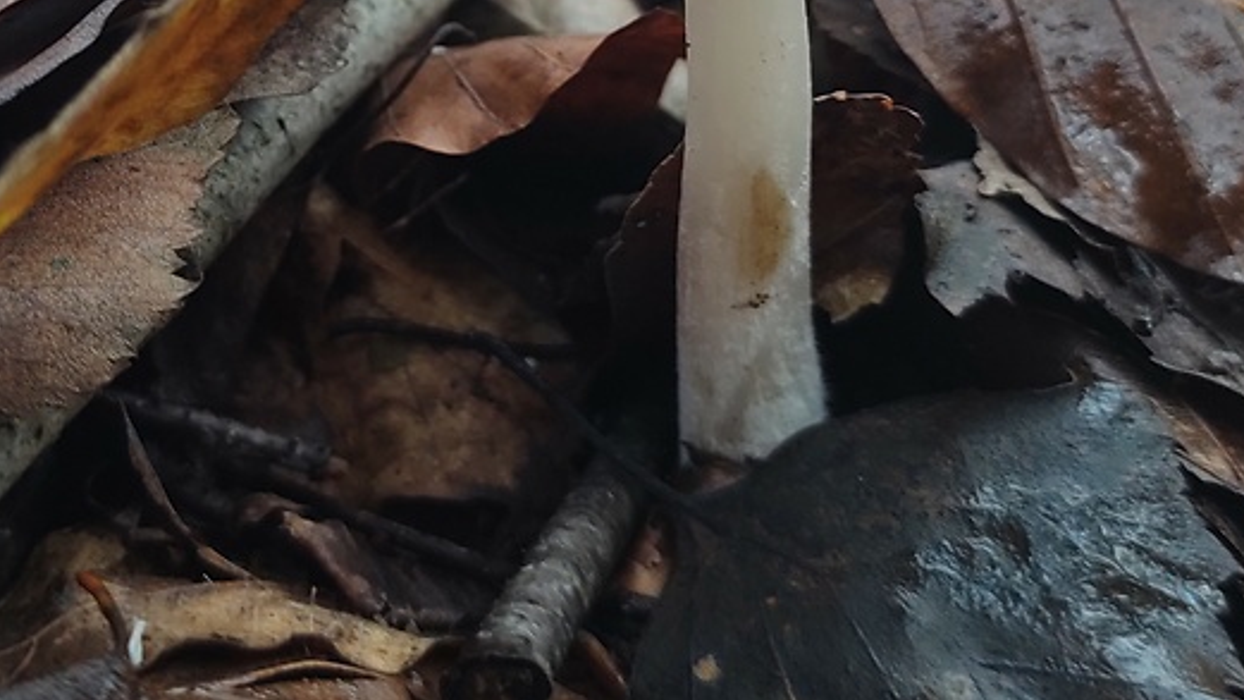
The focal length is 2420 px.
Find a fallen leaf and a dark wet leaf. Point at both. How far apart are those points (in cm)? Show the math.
Fallen leaf: at (201, 634), depth: about 13.3 cm
Dark wet leaf: at (946, 631), depth: about 13.9 cm
Offset across the image: about 4.2 cm
Depth offset = 13.9 - 13.3 = 0.6 cm
Straight-line distance = sqrt(offset across the image^2 + depth offset^2) = sqrt(4.2^2 + 0.6^2) = 4.2 cm
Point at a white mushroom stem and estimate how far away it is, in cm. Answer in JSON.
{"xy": [741, 151], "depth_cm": 14.7}
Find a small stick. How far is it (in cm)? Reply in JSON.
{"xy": [545, 605], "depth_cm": 13.9}
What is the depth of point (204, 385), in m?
0.15
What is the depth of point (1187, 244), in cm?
15.3
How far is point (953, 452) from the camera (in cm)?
14.6
